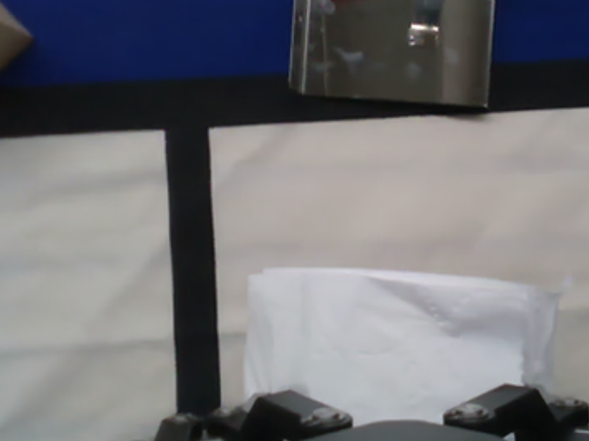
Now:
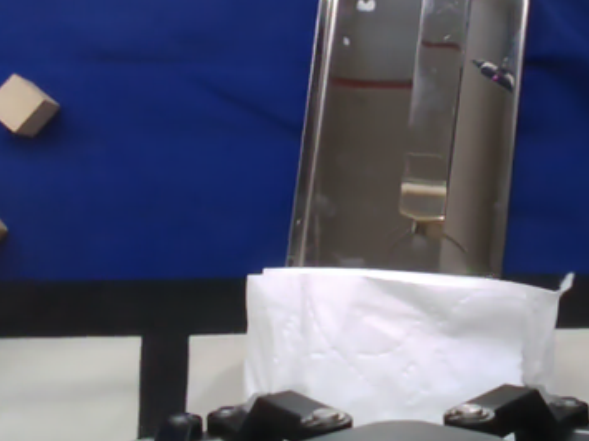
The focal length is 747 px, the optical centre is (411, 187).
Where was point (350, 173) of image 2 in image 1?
out of view
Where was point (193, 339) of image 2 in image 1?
[212, 131]
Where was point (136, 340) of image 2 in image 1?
[160, 135]
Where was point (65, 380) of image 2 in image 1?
[99, 171]
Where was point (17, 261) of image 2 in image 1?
[44, 66]
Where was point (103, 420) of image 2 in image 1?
[136, 204]
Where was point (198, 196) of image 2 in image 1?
[205, 1]
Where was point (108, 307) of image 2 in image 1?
[132, 105]
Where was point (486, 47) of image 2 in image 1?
out of view
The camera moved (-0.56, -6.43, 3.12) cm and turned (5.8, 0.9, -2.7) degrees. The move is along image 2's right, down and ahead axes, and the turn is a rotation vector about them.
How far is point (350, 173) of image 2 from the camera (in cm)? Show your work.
In image 1: out of view, so can't triangulate
Estimated depth ≈ 35.4 cm
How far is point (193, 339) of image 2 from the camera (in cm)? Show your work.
In image 1: (212, 131)
Lens distortion: small
Corrected for the turn = (212, 131) rotated by (-5.8, -0.9, 2.7) degrees = (201, 197)
Disparity in y = 197 - 339 = -142 px
Pixels from centre = 197 - 187 = 10 px
Depth = (focal length × move down - pixels from centre × move ahead) / disparity = (747 × (-6.43) - 10 × 3.12) / (-142) = (-4803.21 - 31.2) / (-142) = -4834.41 / (-142) = 34.0 cm
